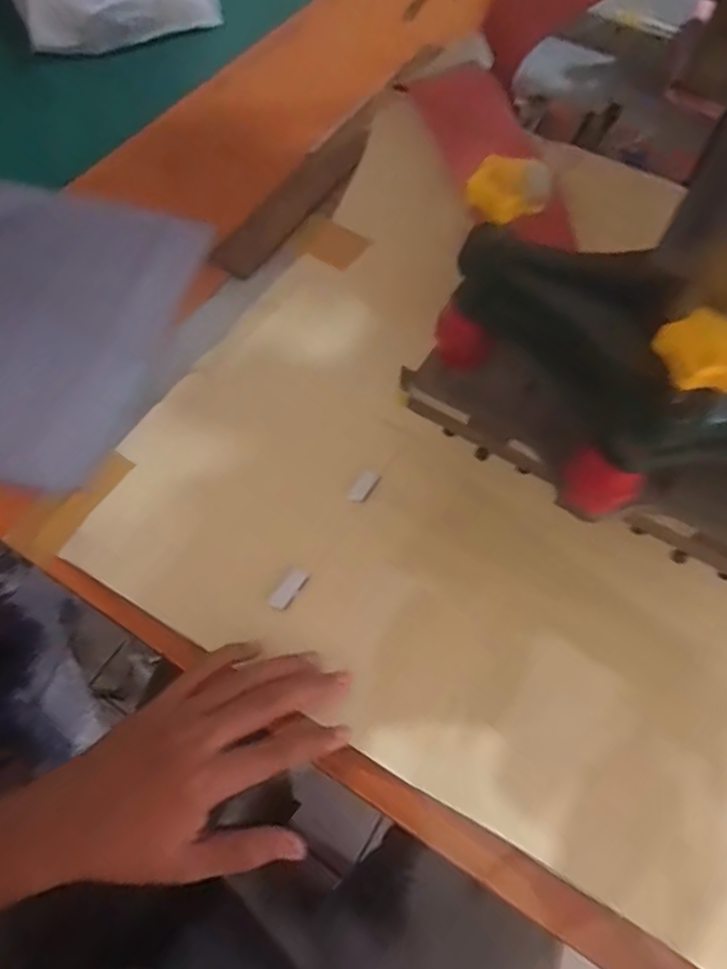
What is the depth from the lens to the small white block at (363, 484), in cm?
46.4
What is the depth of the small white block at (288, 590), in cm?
41.7
